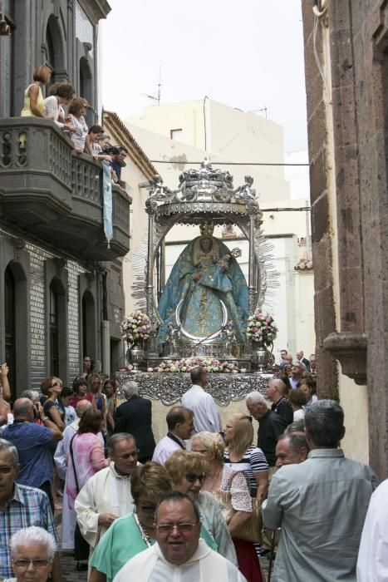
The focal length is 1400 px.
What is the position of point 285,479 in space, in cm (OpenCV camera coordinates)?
(44, 91, 676)

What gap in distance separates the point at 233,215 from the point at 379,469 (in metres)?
17.2

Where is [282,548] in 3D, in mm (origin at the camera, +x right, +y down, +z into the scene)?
(433, 1251, 6828)

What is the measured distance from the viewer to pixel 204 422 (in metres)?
15.5

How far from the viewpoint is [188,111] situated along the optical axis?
209 feet

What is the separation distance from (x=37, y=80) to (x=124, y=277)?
75.3 feet

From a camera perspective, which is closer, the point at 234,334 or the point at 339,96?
the point at 339,96

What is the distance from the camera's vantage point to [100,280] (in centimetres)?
3339

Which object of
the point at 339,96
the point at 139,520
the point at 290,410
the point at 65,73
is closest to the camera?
the point at 139,520

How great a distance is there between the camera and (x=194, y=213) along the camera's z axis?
24.8 m

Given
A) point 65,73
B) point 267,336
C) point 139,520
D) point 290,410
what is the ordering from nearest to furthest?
1. point 139,520
2. point 290,410
3. point 267,336
4. point 65,73

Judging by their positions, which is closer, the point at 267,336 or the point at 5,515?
the point at 5,515

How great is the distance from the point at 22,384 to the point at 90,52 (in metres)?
12.0

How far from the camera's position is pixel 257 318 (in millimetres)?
23221

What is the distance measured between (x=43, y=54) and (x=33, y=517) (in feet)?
67.8

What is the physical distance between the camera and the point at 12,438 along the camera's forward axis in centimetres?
1148

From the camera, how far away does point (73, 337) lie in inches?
1173

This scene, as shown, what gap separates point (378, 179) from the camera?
7.94 m

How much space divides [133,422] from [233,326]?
9.84 m

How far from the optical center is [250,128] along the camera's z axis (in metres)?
66.2

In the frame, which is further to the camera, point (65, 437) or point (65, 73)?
point (65, 73)

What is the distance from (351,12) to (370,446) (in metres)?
2.80

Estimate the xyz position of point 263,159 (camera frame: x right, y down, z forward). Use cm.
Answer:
(333, -629, 6705)
